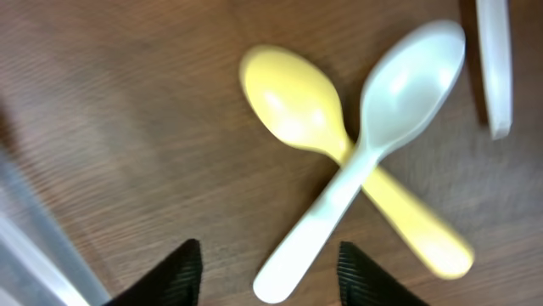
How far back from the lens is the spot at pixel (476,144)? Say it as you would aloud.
One hundred thirty-six millimetres
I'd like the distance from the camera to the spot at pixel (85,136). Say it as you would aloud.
One hundred thirty-seven millimetres
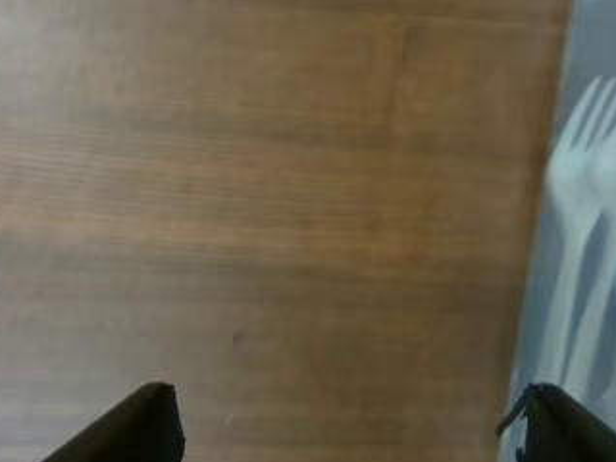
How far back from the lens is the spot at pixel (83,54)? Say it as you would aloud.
Two hundred thirty-six millimetres
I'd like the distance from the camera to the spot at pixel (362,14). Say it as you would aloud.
Two hundred thirty-four millimetres
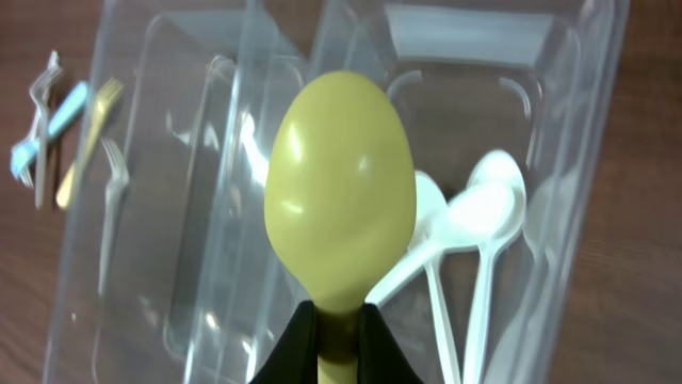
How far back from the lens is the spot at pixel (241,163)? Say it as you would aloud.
Three hundred nine millimetres
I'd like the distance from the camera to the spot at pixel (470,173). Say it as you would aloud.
Two hundred forty-three millimetres
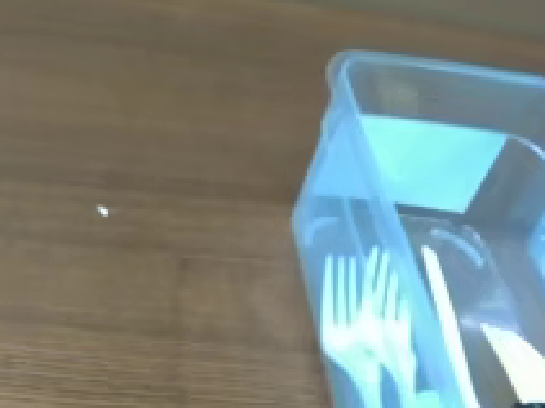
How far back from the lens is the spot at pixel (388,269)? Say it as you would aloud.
Three hundred thirty-four millimetres
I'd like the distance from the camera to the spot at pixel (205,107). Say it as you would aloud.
Five hundred eighteen millimetres
